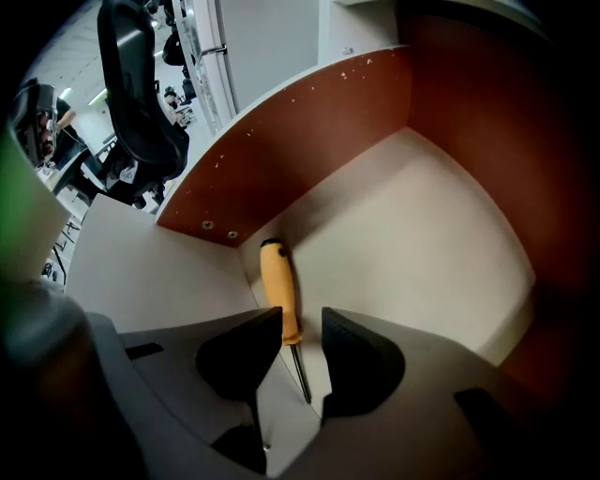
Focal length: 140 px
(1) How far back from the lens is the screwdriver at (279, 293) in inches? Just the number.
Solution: 5
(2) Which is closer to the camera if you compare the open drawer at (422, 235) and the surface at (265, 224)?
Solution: open drawer at (422, 235)
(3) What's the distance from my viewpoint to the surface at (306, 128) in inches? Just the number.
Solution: 4
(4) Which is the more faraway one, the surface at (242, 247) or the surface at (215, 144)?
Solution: surface at (242, 247)
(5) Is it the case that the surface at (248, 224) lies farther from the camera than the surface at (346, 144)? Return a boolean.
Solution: true
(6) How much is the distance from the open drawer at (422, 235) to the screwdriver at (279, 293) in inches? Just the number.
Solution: 6
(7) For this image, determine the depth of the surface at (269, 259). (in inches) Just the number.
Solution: 5
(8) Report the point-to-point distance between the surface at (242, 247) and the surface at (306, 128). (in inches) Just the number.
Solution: 6
